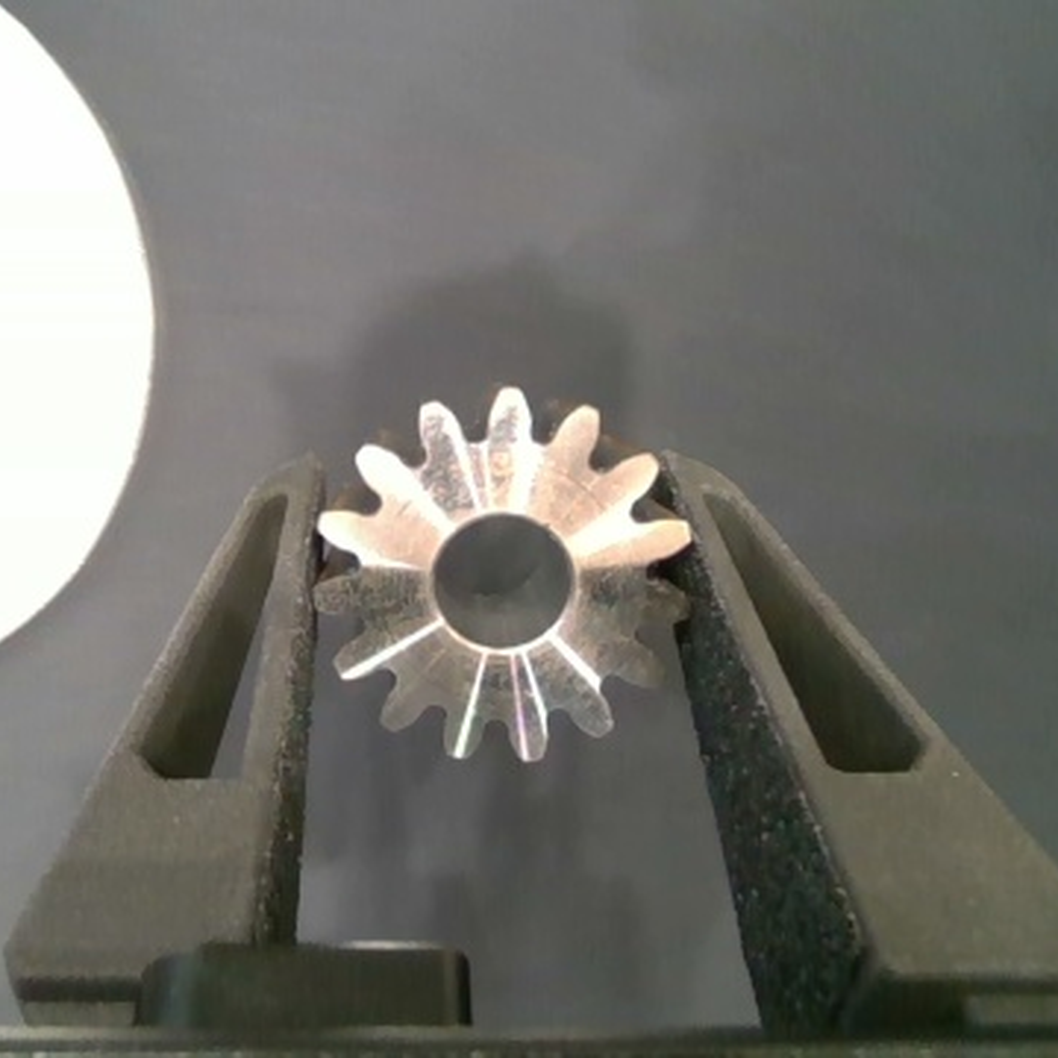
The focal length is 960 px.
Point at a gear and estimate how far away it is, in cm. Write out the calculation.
Location: (454, 598)
Edge pixels: (496, 717), (510, 388)
Size in the image = √((510 − 496)² + (717 − 388)²) = 329 px
Physical size ≈ 3.6 cm
Distance from the camera = focal length × physical size / size in the image = 960 × 3.6 / 329 = 10.5 cm
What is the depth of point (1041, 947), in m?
0.063
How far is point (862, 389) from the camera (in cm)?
16.1
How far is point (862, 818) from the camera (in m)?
0.072
